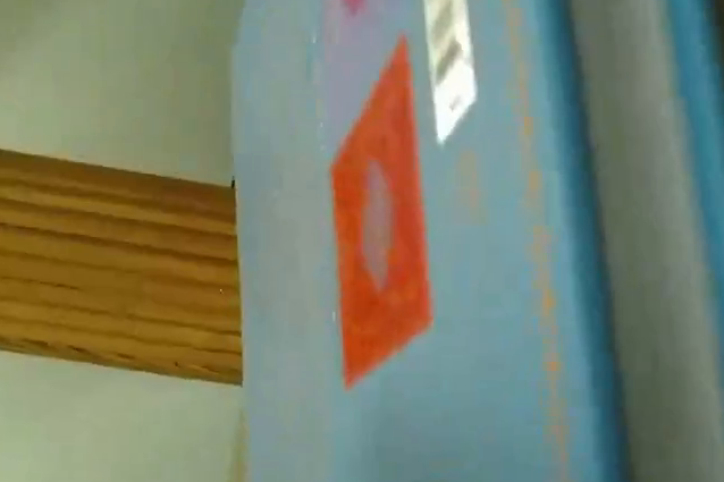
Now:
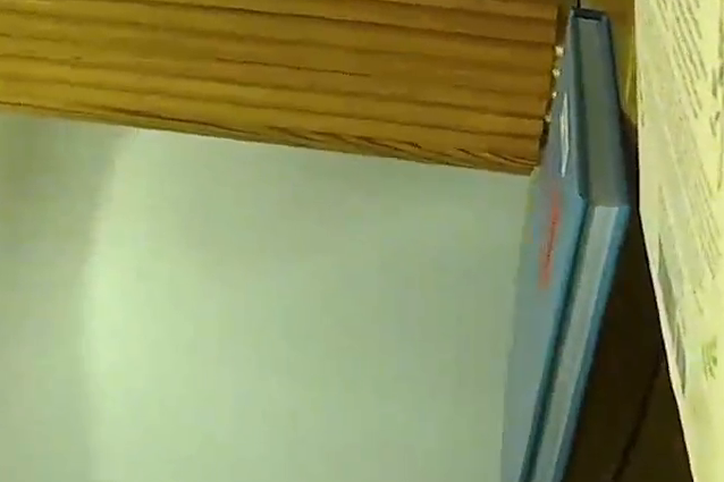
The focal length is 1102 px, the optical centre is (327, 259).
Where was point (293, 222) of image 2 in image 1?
[4, 399]
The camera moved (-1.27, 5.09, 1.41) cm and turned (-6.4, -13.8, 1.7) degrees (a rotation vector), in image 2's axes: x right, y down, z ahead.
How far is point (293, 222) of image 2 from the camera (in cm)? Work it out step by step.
In image 1: (4, 399)
Lens distortion: small
Corrected for the turn = (4, 399) rotated by (6.4, 13.8, -1.7) degrees = (282, 277)
Shift in y = 277 - 222 = 55 px
Pixels from centre = 277 - 259 = 18 px
Depth = (focal length · move down - pixels from centre · move ahead) / shift = (1102 · 5.09 - 18 · 1.41) / 55 = (5609.18 - 25.38) / 55 = 5583.8 / 55 = 101.5 cm
